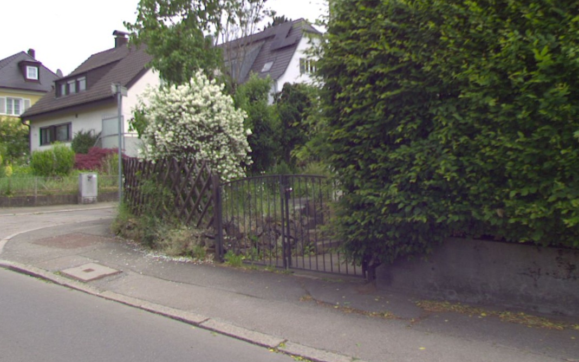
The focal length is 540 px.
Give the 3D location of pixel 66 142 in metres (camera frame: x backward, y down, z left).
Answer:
(-32.54, -2.28, 13.62)

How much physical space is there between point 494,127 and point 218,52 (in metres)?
8.64

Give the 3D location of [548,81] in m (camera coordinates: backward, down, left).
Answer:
(-4.41, -0.79, -2.10)

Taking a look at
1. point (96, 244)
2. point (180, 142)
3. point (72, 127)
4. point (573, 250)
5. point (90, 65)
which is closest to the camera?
point (573, 250)

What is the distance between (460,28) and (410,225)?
6.01 ft

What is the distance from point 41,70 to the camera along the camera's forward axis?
141ft

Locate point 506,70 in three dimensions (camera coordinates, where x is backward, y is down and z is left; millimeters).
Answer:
(-4572, -913, -1824)

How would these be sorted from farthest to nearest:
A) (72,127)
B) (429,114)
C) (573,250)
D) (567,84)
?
(72,127)
(429,114)
(573,250)
(567,84)

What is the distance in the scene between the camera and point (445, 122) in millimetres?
5045

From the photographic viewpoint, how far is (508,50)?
15.2 ft

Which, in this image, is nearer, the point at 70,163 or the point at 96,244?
the point at 96,244

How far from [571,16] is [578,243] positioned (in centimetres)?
180

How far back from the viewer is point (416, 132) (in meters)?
5.22

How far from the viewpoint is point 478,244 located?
5123mm

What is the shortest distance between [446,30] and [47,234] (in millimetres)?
9879

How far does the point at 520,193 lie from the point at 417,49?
158 cm

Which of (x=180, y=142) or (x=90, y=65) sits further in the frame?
(x=90, y=65)

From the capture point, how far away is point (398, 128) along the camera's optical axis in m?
5.39

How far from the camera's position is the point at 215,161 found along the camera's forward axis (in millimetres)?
8181

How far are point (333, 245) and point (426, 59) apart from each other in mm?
5737

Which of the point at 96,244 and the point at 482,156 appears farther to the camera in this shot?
the point at 96,244

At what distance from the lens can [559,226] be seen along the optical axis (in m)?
4.53

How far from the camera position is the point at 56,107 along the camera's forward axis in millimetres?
32800
